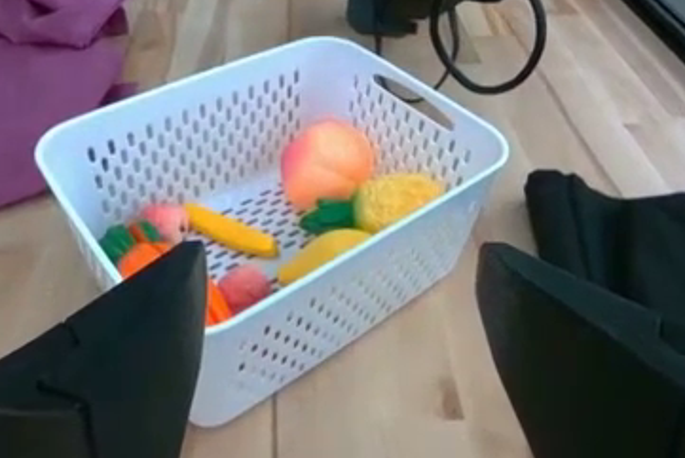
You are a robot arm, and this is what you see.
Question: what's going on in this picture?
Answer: a white plastic basket holding toy fruit and veg sits on a wooden surface between two dark gripper fingers, with some dark and purple cloth nearby.

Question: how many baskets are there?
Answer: there's just one basket.

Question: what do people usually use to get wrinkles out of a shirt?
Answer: an iron

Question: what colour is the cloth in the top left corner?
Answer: purple

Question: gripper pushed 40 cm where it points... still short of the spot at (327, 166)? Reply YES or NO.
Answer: NO

